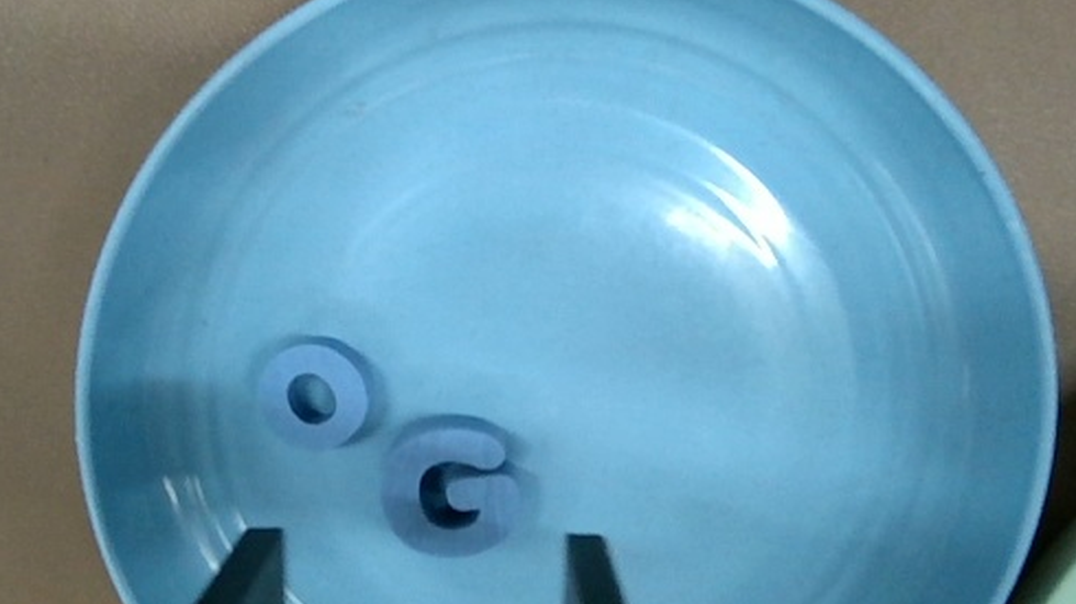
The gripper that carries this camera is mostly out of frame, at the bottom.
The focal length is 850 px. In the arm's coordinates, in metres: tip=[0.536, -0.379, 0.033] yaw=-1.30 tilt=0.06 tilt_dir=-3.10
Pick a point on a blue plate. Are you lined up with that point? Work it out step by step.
Blue plate: pixel (624, 203)
Where the gripper would land: (432, 535)
Offset right in the picture ~ 0.043 m
Offset up in the picture ~ 0.074 m
Picture right, in the arm's axes = (cos(yaw), sin(yaw)) = (cos(-1.30), sin(-1.30)) = (0.267, -0.964)
Picture up, in the arm's axes = (-sin(yaw), cos(yaw)) = (0.964, 0.267)
Move = offset right * picture right + offset up * picture up = 0.043 * (0.267, -0.964) + 0.074 * (0.964, 0.267) = (0.083, -0.022) m
Target = tip + move = (0.536, -0.379) + (0.083, -0.022) = (0.619, -0.401) m
Distance to move = sqrt(0.083**2 + (-0.022)**2) = 0.086 m
Lined up (within 0.02 m)? 0.086 >= 0.02, so no
